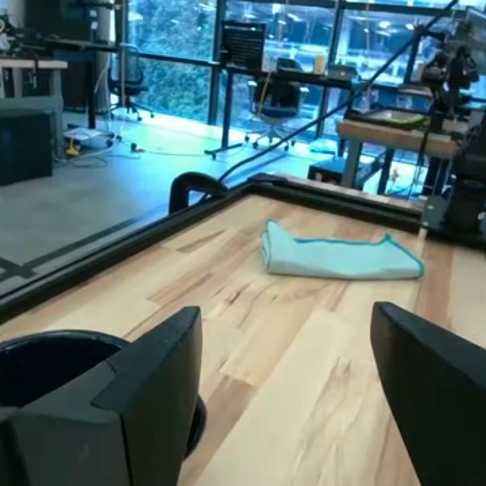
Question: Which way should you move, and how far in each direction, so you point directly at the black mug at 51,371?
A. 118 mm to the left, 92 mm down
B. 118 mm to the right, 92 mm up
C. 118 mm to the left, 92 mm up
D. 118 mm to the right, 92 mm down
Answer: A

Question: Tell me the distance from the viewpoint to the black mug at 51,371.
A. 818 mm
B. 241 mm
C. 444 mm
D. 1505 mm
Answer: B

